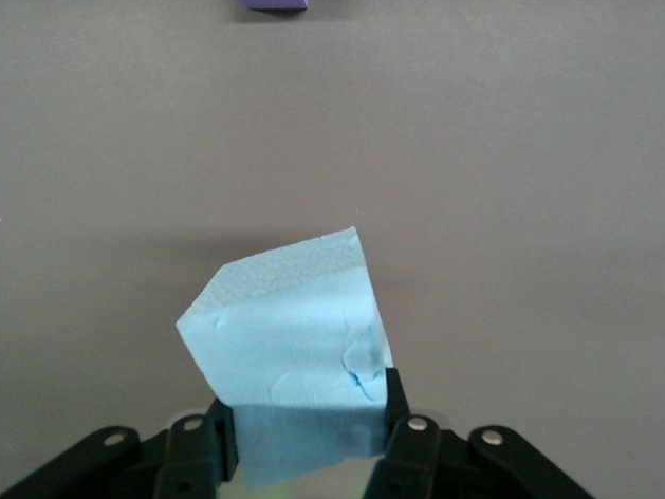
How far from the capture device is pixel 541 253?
1.473 ft

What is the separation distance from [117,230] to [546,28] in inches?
19.78

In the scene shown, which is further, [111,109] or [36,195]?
[36,195]

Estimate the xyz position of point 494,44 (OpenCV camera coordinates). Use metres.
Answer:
(0.157, -0.198, 0.393)

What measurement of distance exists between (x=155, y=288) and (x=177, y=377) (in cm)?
12.7

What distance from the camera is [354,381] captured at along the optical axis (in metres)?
0.12

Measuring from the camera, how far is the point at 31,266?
0.50 meters

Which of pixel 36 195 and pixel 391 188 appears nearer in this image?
pixel 391 188

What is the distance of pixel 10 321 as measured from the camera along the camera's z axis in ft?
1.74

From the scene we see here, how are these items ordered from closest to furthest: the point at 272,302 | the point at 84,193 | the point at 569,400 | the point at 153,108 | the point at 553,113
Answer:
the point at 272,302 < the point at 553,113 < the point at 153,108 < the point at 84,193 < the point at 569,400

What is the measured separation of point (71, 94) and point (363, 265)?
0.47m

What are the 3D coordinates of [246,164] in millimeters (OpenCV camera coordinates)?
(-93, -93, 445)

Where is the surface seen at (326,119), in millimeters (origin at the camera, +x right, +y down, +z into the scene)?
(-7, -135, 425)

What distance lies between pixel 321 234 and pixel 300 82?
160 millimetres

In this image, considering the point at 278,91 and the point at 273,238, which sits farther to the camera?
the point at 273,238

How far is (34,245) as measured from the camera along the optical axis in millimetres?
494

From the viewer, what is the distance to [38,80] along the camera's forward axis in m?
0.44

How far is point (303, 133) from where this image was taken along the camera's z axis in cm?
43.1

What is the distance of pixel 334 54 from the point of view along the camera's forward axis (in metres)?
0.41

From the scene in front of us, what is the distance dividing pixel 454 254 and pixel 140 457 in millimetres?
397

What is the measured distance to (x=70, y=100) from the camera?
439 mm

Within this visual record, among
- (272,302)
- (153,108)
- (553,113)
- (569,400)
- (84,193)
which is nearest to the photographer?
(272,302)

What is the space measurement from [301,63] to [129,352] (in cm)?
41.4
